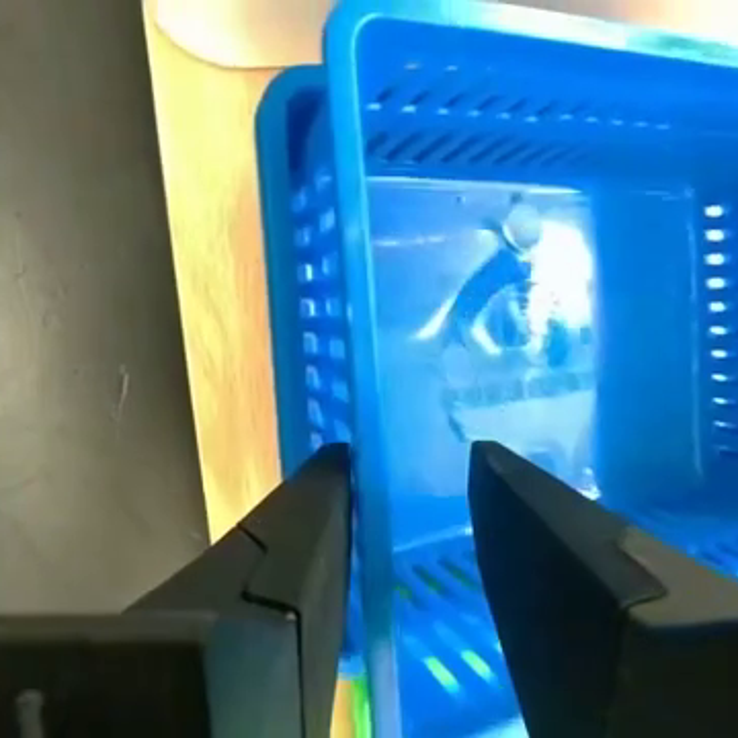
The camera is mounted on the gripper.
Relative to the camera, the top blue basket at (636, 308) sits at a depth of 235 millimetres.
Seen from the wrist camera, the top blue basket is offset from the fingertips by 86 millimetres right.
